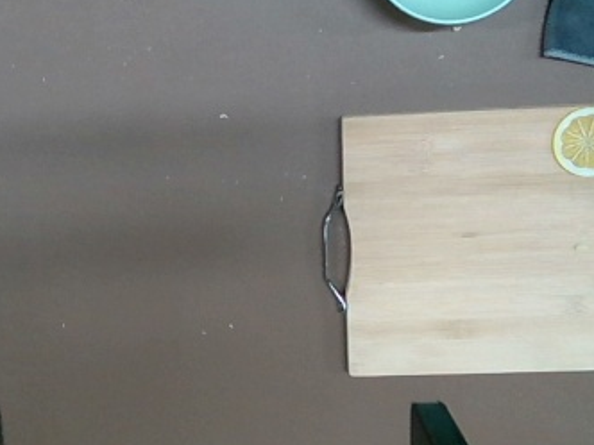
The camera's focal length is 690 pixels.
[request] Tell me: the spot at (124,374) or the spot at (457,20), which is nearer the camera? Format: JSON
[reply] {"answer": "spot at (457,20)"}
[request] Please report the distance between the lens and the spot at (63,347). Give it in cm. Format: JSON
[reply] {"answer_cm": 64}
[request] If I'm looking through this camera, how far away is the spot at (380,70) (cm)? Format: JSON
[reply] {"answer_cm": 58}
